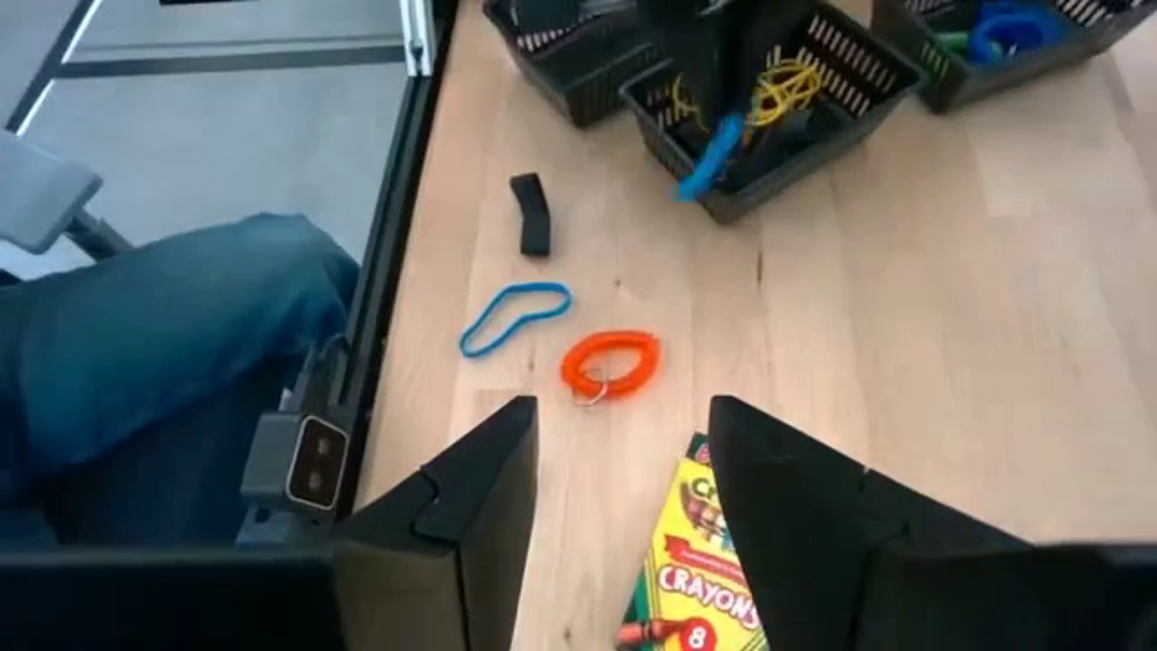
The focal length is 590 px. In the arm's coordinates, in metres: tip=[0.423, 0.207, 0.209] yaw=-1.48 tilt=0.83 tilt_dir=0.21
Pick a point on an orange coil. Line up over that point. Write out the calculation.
Orange coil: at (617, 340)
Spot straight below the gripper: (652, 545)
Offset right in the picture ≈ -0.014 m
Offset up in the picture ≈ 0.116 m
Picture right, in the arm's axes = (cos(yaw), sin(yaw)) = (cos(-1.48), sin(-1.48)) = (0.091, -0.996)
Picture up, in the arm's axes = (-sin(yaw), cos(yaw)) = (0.996, 0.091)
Move = offset right × picture right + offset up × picture up = -0.014 × (0.091, -0.996) + 0.116 × (0.996, 0.091) = (0.114, 0.025) m
Target = tip + move = (0.423, 0.207) + (0.114, 0.025) = (0.537, 0.232) m
Length of the move = √(0.114² + 0.025²) = 0.117 m
Lined up before moving (within 0.02 m)? 0.117 ≥ 0.02, so no
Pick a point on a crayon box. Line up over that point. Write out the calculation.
Crayon box: at (689, 608)
Spot straight below the gripper: (652, 545)
Offset right in the picture ≈ 0.016 m
Offset up in the picture ≈ -0.029 m
Picture right, in the arm's axes = (cos(yaw), sin(yaw)) = (cos(-1.48), sin(-1.48)) = (0.091, -0.996)
Picture up, in the arm's axes = (-sin(yaw), cos(yaw)) = (0.996, 0.091)
Move = offset right × picture right + offset up × picture up = 0.016 × (0.091, -0.996) + (-0.029) × (0.996, 0.091) = (-0.027, -0.019) m
Target = tip + move = (0.423, 0.207) + (-0.027, -0.019) = (0.396, 0.188) m
Length of the move = √((-0.027)² + (-0.019)²) = 0.033 m
Lined up before moving (within 0.02 m)? 0.033 ≥ 0.02, so no
